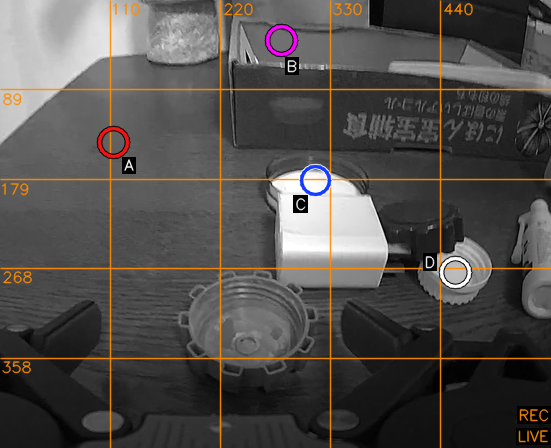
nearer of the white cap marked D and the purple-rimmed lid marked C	white cap
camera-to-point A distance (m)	0.316
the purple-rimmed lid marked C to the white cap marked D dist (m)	0.118
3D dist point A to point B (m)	0.263
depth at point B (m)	0.465
